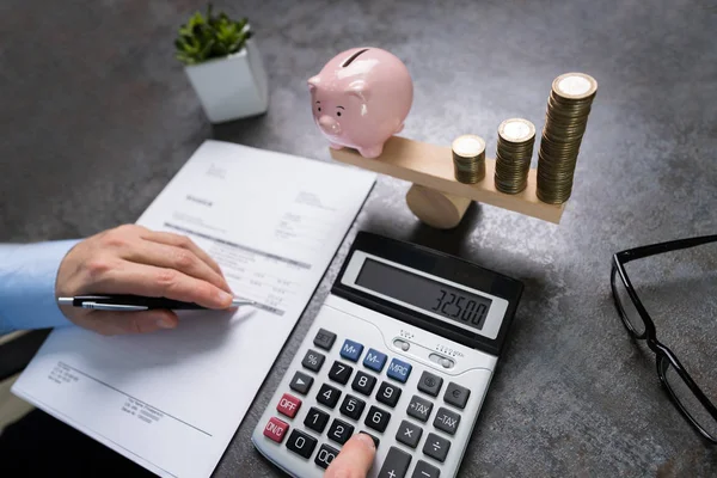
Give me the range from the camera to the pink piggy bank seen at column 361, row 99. 20.3 in
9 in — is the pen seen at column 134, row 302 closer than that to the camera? no
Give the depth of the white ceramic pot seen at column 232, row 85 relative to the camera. 26.6 in
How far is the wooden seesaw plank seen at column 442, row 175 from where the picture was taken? 21.2 in
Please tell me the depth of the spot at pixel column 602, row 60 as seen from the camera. 26.4 in
